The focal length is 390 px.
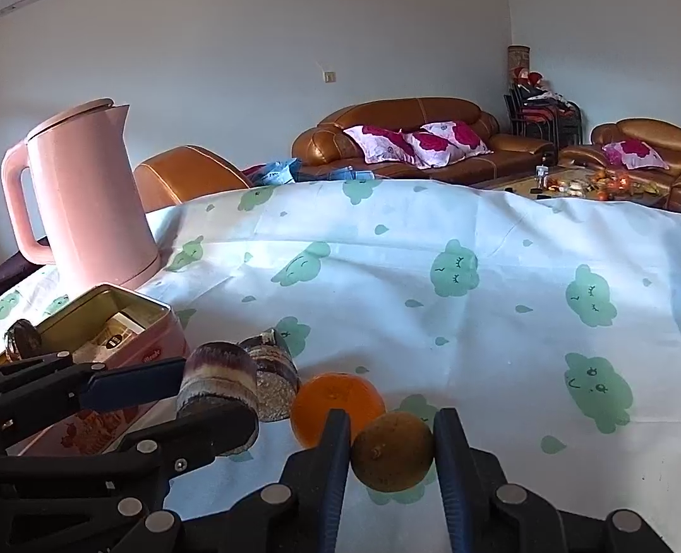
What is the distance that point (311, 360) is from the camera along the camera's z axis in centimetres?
25.2

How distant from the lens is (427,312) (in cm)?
28.1

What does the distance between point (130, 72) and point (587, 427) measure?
270.0cm

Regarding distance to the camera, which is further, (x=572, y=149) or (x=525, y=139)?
(x=525, y=139)

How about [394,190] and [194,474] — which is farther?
[394,190]

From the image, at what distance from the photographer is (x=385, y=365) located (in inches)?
9.32

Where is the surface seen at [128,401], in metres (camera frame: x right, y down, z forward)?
(-0.097, 0.052, 0.150)

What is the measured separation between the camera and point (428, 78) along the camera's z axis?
321.1cm

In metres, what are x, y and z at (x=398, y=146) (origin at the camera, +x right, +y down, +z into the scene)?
(0.359, -0.863, 2.433)

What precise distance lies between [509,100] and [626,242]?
13.396 feet

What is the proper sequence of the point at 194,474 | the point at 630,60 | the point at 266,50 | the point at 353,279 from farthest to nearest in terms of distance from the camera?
the point at 630,60, the point at 266,50, the point at 353,279, the point at 194,474

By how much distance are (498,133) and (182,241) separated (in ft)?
11.730

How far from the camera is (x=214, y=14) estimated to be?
2.091 metres

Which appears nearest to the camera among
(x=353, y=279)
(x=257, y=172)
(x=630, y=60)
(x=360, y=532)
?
(x=360, y=532)

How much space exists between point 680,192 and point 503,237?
2904 mm

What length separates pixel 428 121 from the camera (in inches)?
115.44

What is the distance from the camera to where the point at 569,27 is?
2.990 meters

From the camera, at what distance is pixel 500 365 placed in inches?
8.60

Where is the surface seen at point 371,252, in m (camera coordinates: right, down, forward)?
(0.029, -0.023, 0.368)

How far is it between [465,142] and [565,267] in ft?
9.179

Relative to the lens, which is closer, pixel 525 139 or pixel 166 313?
pixel 166 313

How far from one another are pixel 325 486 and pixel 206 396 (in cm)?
7.7

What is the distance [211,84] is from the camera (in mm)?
2277
